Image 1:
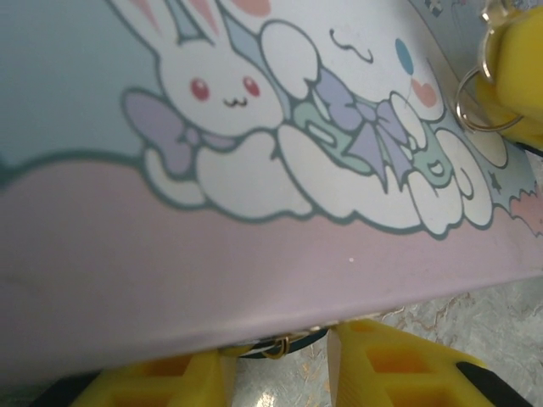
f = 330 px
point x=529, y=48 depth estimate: 0.06 m
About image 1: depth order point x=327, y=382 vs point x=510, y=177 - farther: point x=327, y=382
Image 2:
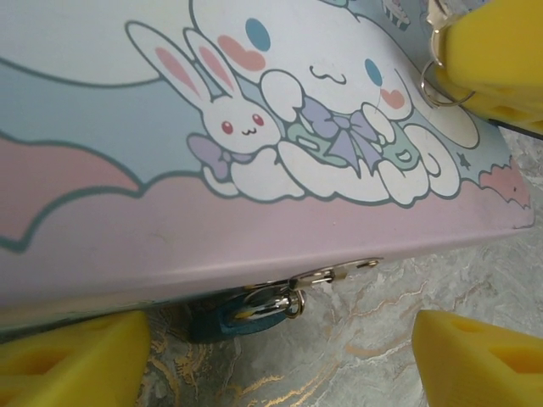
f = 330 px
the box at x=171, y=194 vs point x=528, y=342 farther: point x=528, y=342
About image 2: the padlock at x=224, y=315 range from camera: 0.09 m
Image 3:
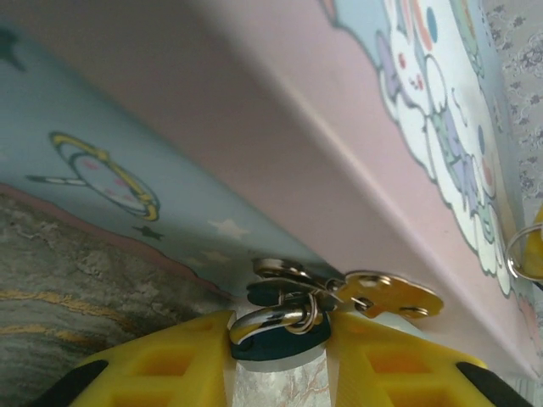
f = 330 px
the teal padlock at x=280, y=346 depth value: 0.08 m
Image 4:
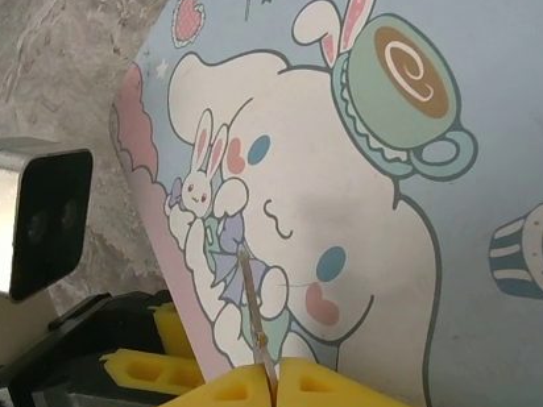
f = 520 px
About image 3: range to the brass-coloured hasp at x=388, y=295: 0.07 m
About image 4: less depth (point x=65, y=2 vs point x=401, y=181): point x=401, y=181
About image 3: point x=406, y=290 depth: 0.06 m
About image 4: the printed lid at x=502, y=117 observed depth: 0.08 m
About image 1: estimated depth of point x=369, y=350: 0.07 m
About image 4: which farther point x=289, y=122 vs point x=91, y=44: point x=91, y=44
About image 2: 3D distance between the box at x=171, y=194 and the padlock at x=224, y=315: 0.06 m
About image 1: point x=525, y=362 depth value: 0.23 m
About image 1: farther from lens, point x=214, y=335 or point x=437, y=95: point x=437, y=95
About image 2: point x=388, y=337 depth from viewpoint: 0.15 m
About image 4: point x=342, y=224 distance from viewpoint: 0.10 m
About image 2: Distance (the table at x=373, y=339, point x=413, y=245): 0.10 m
